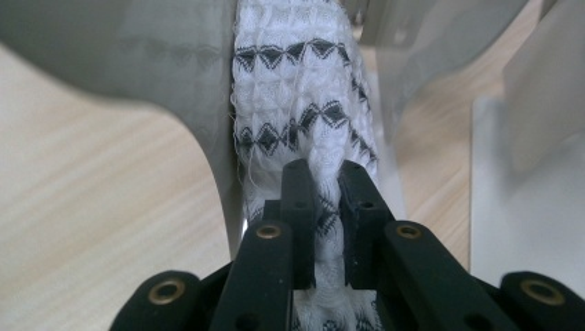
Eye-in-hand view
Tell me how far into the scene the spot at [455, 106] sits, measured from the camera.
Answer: 19.2 centimetres.
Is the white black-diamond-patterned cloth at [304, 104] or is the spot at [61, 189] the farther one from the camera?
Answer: The spot at [61, 189].
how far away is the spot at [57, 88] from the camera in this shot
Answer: 19.0 centimetres.
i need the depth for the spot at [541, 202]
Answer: 16.1 centimetres.
